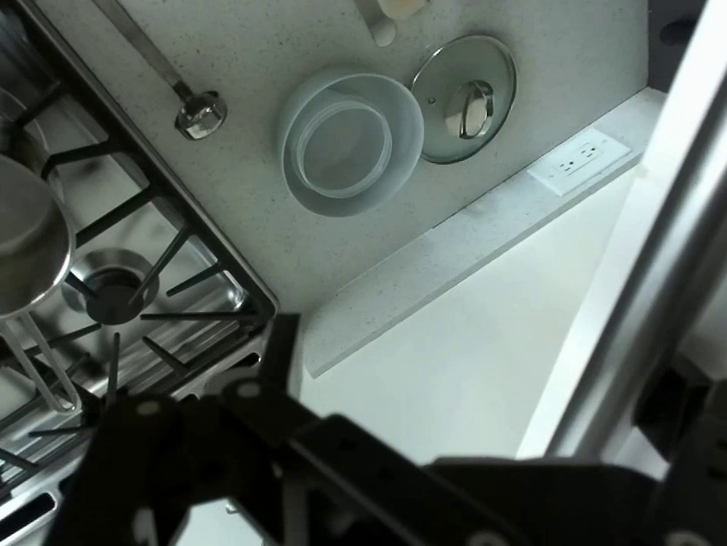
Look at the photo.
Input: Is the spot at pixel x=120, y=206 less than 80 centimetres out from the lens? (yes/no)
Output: Yes
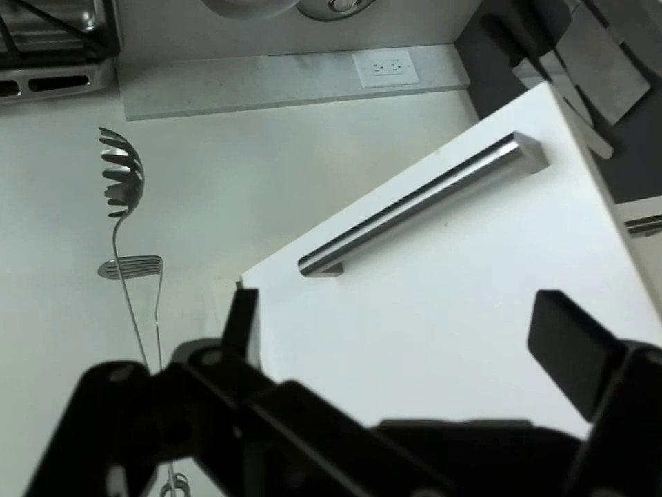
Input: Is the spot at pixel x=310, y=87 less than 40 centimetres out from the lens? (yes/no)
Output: No
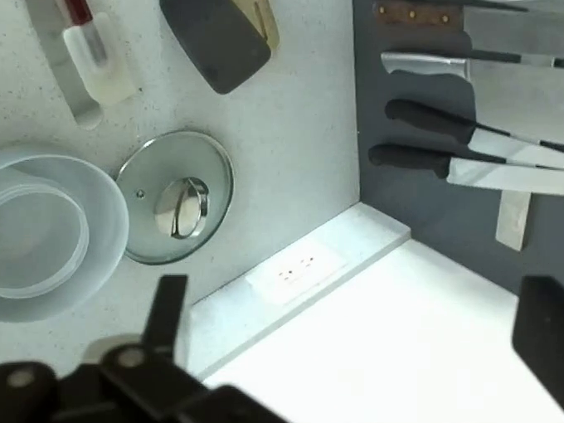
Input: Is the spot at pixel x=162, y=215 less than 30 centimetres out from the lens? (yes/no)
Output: No
